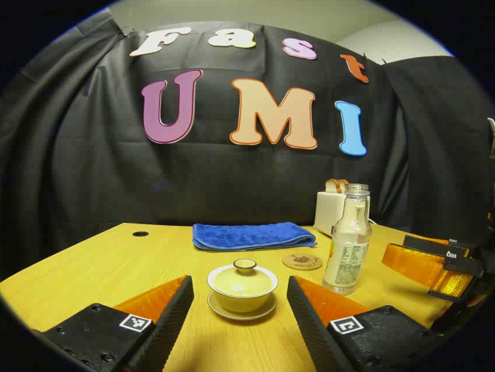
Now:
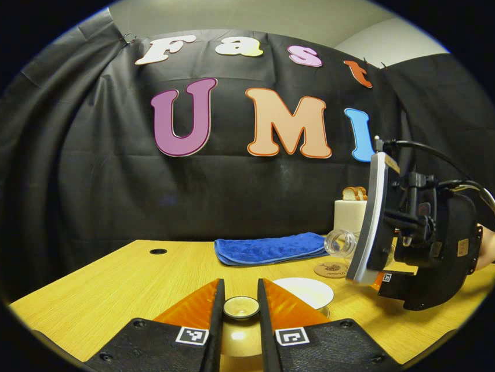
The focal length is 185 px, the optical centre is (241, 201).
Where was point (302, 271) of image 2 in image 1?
[270, 260]
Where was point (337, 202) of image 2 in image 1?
[319, 194]
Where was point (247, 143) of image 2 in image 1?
[230, 131]
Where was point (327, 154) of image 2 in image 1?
[313, 145]
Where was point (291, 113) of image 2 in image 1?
[277, 104]
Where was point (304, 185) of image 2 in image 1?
[286, 175]
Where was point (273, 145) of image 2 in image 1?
[256, 134]
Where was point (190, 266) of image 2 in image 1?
[166, 248]
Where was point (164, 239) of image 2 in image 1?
[148, 222]
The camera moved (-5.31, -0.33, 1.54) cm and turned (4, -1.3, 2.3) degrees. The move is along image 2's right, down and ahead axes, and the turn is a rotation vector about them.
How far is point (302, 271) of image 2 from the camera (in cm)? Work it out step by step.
Match in image 1: (270, 260)
Lens distortion: too large to triangulate
Estimated depth ≈ 36.0 cm
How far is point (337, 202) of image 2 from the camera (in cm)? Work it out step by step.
Match in image 1: (319, 194)
Lens distortion: too large to triangulate
Estimated depth ≈ 62.7 cm
